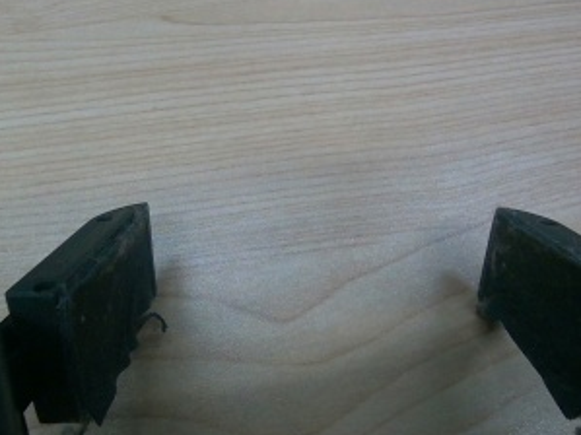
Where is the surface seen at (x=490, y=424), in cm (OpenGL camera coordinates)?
(4.6, -4.7, -9.7)

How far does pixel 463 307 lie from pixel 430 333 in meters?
0.011

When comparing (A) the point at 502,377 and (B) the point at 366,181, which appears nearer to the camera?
(A) the point at 502,377

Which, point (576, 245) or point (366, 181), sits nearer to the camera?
point (576, 245)

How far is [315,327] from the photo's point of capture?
0.344ft

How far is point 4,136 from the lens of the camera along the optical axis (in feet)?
0.411

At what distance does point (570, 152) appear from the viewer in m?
0.129

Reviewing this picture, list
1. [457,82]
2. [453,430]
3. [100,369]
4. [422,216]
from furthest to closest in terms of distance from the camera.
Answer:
[457,82] → [422,216] → [453,430] → [100,369]

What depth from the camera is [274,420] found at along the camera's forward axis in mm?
95

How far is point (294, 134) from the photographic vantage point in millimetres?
129

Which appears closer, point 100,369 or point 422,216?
point 100,369

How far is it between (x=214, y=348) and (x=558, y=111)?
12.8 cm

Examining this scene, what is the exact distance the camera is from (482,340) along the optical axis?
0.344ft

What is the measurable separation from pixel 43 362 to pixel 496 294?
0.087 m

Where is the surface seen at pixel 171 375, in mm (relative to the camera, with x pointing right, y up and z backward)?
(-28, -37, -99)

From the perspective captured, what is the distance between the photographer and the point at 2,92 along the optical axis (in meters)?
0.132

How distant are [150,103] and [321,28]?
65 millimetres

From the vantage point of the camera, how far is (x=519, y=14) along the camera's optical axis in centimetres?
15.5

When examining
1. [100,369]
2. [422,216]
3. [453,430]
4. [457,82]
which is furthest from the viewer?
[457,82]

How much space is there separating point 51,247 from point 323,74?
0.319 ft

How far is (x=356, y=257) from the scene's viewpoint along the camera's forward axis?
0.113 m

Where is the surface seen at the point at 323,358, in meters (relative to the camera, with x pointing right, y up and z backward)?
(0.008, -0.034, -0.102)
